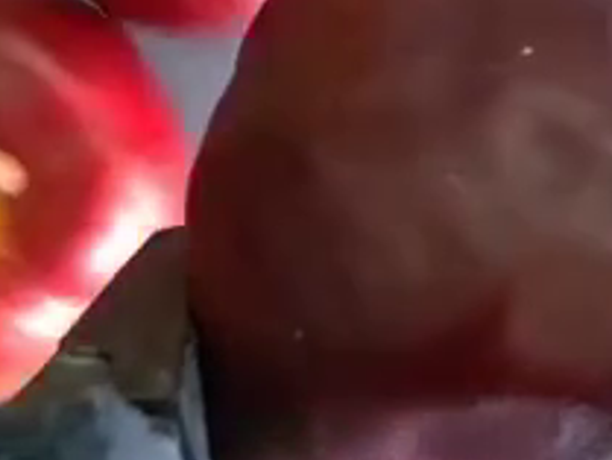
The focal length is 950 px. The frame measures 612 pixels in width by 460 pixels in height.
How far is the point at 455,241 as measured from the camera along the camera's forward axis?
0.075 m

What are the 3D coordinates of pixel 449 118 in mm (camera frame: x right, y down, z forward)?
(12, -9, 76)

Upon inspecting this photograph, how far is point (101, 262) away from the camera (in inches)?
6.87

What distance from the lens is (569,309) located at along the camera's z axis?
0.246ft

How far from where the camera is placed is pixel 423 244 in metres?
0.076

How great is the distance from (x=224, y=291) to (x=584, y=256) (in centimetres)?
3.1

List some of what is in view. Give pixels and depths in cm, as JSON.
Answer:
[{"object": "dark red apple", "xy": [496, 215], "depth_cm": 7.5}]

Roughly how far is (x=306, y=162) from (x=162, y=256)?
2.4 centimetres

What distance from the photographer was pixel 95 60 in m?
0.172

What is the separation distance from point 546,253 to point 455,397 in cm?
1.4

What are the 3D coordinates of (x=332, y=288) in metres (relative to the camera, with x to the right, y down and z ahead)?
(0.002, 0.005, 0.079)

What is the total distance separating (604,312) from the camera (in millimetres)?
75

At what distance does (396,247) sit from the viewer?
7.6 cm

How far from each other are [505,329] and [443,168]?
0.54 inches

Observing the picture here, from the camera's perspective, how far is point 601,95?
7.7 cm
